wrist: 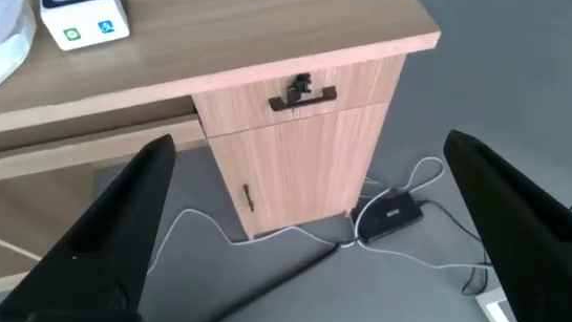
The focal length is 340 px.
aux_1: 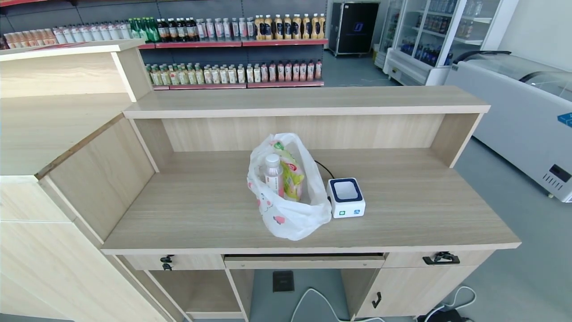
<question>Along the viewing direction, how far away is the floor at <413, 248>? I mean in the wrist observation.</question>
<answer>104.7 centimeters</answer>
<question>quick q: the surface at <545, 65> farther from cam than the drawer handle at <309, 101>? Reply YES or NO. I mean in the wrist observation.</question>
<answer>YES</answer>
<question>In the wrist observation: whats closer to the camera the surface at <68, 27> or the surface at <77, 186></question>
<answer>The surface at <68, 27></answer>
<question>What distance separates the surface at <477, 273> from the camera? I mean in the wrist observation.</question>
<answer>101.5 centimeters</answer>
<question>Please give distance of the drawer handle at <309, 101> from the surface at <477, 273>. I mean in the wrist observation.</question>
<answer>83.5 centimeters</answer>
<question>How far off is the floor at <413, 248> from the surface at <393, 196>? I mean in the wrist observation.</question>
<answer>17.5 centimeters</answer>
